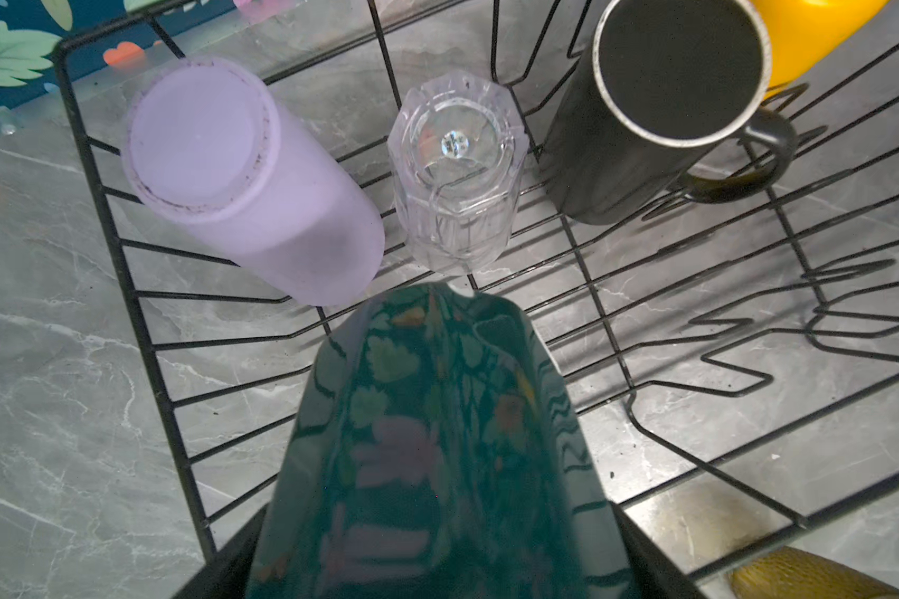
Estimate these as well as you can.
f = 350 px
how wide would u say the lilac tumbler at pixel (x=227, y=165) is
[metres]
I'd put it at 0.059 metres.

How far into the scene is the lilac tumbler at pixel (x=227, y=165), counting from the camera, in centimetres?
It's about 12.8 centimetres away.

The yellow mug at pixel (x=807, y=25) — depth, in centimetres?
Roughly 17.0 centimetres.

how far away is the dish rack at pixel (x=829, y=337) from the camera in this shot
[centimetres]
The camera is 27.0 centimetres from the dish rack at pixel (x=829, y=337).

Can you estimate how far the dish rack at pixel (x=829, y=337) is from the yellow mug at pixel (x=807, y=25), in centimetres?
They're about 21.2 centimetres apart.

